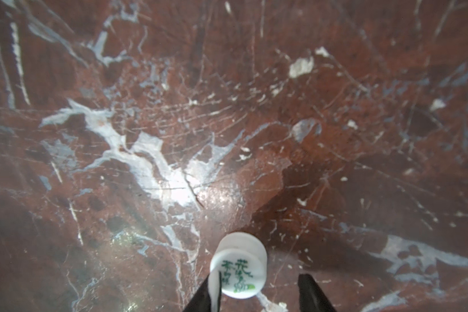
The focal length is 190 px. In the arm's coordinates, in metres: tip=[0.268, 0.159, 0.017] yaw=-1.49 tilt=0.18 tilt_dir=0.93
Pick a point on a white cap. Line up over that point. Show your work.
White cap: at (238, 270)
Going straight down, the gripper lands at: (259, 280)
Offset right in the image ≈ -0.011 m
Offset up in the image ≈ 0.005 m
Image right, in the arm's axes = (cos(yaw), sin(yaw)) = (cos(-1.49), sin(-1.49)) = (0.081, -0.997)
Image up, in the arm's axes = (-sin(yaw), cos(yaw)) = (0.997, 0.081)
Move = offset right × image right + offset up × image up = -0.011 × (0.081, -0.997) + 0.005 × (0.997, 0.081) = (0.004, 0.011) m
Target = tip + move = (0.268, 0.159) + (0.004, 0.011) = (0.272, 0.170) m
Length of the move = √(0.004² + 0.011²) = 0.012 m
Lined up before moving (within 0.02 m)? 0.012 < 0.02, so yes
